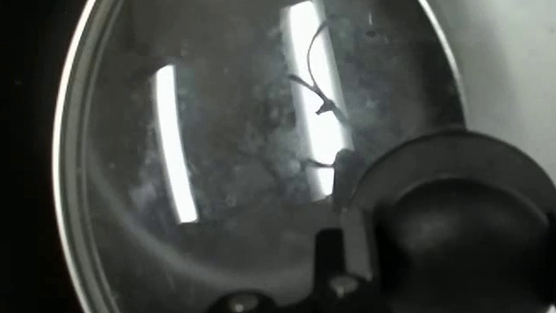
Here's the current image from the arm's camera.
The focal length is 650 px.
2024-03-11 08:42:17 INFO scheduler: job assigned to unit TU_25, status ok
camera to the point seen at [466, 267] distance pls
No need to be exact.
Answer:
Approximately 0.15 meters.
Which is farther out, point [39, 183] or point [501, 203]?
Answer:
Point [39, 183].
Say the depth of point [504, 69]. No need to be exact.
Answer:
Maybe 0.31 meters.
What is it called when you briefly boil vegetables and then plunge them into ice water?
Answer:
Blanching
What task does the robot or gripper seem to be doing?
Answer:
Possibly handling a glass lid
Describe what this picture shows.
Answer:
A shiny, see-through rounded surface with a pale rim, which looks like a glass lid, is seen up close with dark rounded parts at the lower right.
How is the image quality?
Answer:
Dim and a bit blurry, with bright glare
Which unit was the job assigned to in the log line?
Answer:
TU_25
